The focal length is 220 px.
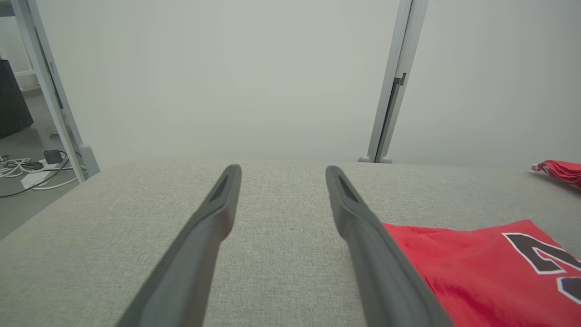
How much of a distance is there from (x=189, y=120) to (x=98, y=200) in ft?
1.452

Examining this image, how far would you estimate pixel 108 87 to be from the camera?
682 mm

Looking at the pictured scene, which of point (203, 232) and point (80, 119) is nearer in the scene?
point (203, 232)

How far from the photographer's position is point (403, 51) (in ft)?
1.985

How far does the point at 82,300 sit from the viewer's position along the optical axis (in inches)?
7.26

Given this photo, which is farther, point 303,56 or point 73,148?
point 73,148

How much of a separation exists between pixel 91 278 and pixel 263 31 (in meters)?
0.611

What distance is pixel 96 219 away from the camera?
278 mm

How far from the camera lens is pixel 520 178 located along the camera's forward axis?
39.8 centimetres

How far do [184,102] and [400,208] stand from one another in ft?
2.176

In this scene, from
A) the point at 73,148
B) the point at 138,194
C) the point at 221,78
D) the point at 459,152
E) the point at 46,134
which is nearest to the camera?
the point at 138,194

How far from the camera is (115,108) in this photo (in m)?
0.715

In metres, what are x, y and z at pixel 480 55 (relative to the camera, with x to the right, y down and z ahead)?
(0.528, -0.281, 0.593)

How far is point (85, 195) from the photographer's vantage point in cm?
33.5

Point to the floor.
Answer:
(18, 209)

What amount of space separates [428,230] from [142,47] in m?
0.795

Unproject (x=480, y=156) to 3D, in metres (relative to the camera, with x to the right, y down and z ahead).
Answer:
(0.646, -0.001, 0.734)

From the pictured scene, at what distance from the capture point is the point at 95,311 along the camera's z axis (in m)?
0.177
